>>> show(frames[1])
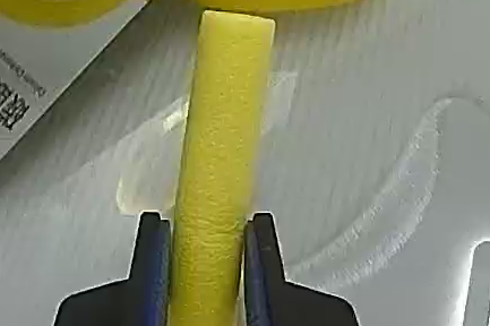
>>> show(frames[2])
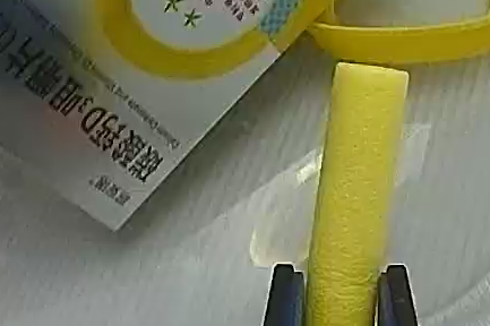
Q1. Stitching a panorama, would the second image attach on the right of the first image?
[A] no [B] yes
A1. A

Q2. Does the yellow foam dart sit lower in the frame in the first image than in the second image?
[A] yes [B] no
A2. B

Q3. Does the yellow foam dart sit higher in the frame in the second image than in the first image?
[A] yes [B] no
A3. B

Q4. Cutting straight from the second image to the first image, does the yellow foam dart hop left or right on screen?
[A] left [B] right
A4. A

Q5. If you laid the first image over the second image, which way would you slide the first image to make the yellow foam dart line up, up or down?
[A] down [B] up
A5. A

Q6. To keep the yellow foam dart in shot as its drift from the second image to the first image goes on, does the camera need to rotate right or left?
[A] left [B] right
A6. A

